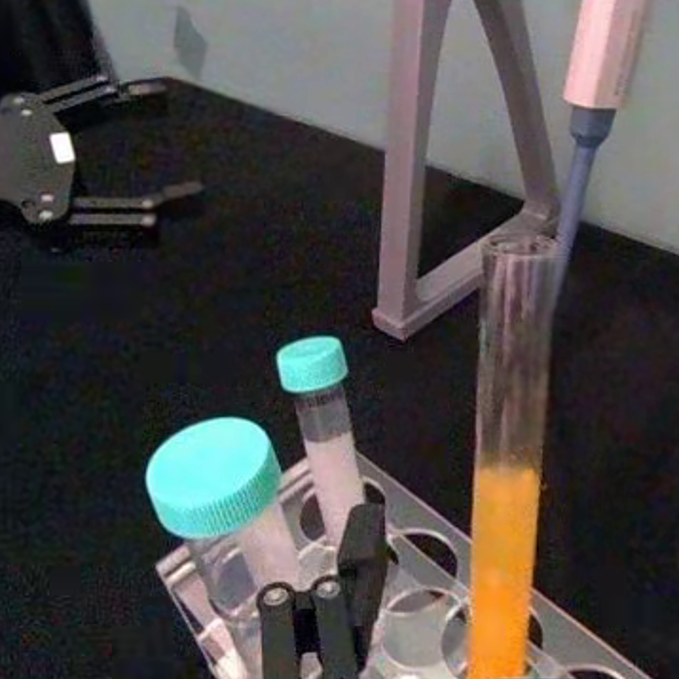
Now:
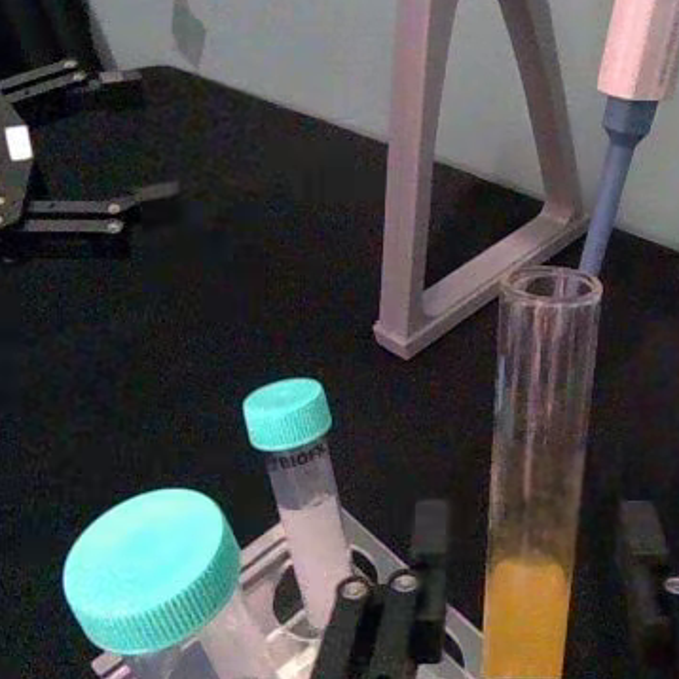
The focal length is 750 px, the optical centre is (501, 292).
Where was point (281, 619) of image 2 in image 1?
[310, 537]
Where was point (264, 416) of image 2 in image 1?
[293, 364]
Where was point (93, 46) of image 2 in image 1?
[96, 59]
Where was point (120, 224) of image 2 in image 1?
[153, 218]
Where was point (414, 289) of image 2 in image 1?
[409, 277]
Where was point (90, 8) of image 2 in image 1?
[93, 23]
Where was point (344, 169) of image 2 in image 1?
[340, 173]
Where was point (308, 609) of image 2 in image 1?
[328, 533]
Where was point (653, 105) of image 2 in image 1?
[611, 112]
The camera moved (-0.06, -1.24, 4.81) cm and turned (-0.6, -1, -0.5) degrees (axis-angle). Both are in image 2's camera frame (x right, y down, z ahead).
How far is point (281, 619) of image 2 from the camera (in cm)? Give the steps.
Match in image 1: (310, 537)
Lens distortion: small
With the camera's turn undone = (310, 537) rotated by (0.6, 1, 0.5) degrees = (322, 526)
Shift in y = 526 - 619 = -93 px
Pixels from centre = 526 - 292 = 234 px
Depth = (focal length * move down - pixels from centre * move ahead) / shift = (750 * (-1.24) - 234 * 4.81) / (-93) = (-930 - 1125.54) / (-93) = -2055.54 / (-93) = 22.1 cm
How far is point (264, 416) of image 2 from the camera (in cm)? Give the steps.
Match in image 1: (293, 364)
Lens distortion: small
With the camera's turn undone = (293, 364) rotated by (0.6, 1, 0.5) degrees = (307, 354)
Shift in y = 354 - 416 = -62 px
Pixels from centre = 354 - 292 = 62 px
Depth = (focal length * move down - pixels from centre * move ahead) / shift = (750 * (-1.24) - 62 * 4.81) / (-62) = (-930 - 298.22) / (-62) = -1228.22 / (-62) = 19.8 cm
